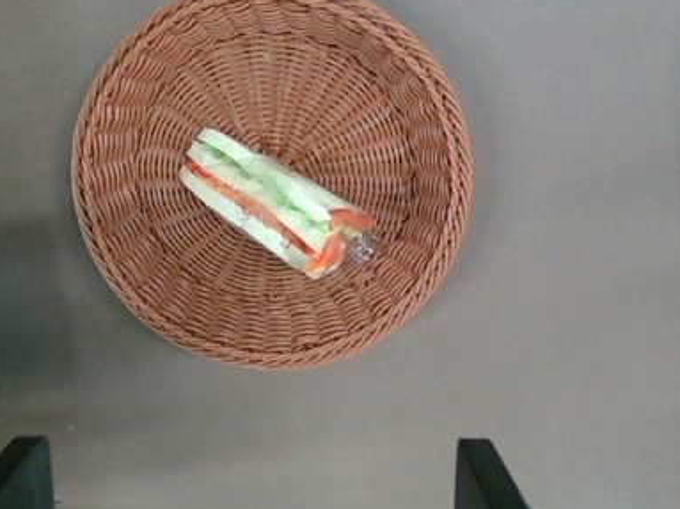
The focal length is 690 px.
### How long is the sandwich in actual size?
159 millimeters

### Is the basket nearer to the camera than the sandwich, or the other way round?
the sandwich

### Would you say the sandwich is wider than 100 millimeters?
no

